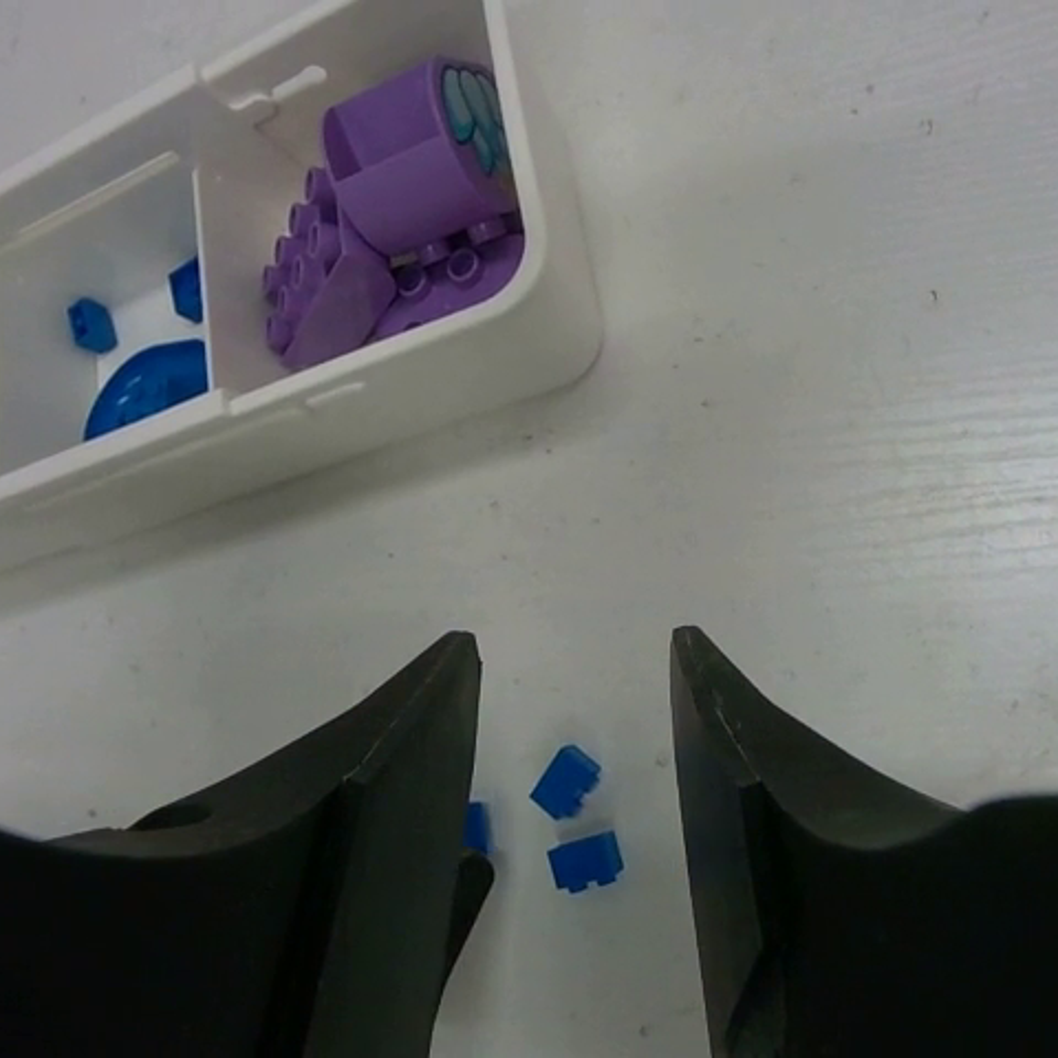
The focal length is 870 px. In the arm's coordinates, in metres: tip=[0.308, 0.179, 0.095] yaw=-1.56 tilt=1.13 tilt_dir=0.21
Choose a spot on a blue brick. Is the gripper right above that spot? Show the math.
Blue brick: pixel (563, 787)
Where the gripper would land: (696, 672)
Error right in the image ≈ -0.033 m
Error up in the image ≈ -0.028 m
Image right, in the arm's axes = (cos(yaw), sin(yaw)) = (cos(-1.56), sin(-1.56)) = (0.011, -1.000)
Image up, in the arm's axes = (-sin(yaw), cos(yaw)) = (1.000, 0.011)
Move = error right × image right + error up × image up = -0.033 × (0.011, -1.000) + (-0.028) × (1.000, 0.011) = (-0.028, 0.033) m
New position = tip + move = (0.308, 0.179) + (-0.028, 0.033) = (0.280, 0.212) m
Distance to move = √((-0.028)² + 0.033²) = 0.043 m
Lined up (within 0.02 m)? 0.043 ≥ 0.02, so no
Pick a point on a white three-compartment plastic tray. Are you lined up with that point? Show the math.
White three-compartment plastic tray: pixel (190, 170)
Where the gripper would land: (696, 672)
Error right in the image ≈ -0.131 m
Error up in the image ≈ 0.143 m
Image right, in the arm's axes = (cos(yaw), sin(yaw)) = (cos(-1.56), sin(-1.56)) = (0.011, -1.000)
Image up, in the arm's axes = (-sin(yaw), cos(yaw)) = (1.000, 0.011)
Move = error right × image right + error up × image up = -0.131 × (0.011, -1.000) + 0.143 × (1.000, 0.011) = (0.142, 0.133) m
New position = tip + move = (0.308, 0.179) + (0.142, 0.133) = (0.450, 0.312) m
Distance to move = √(0.142² + 0.133²) = 0.195 m
Lined up (within 0.02 m)? 0.195 ≥ 0.02, so no
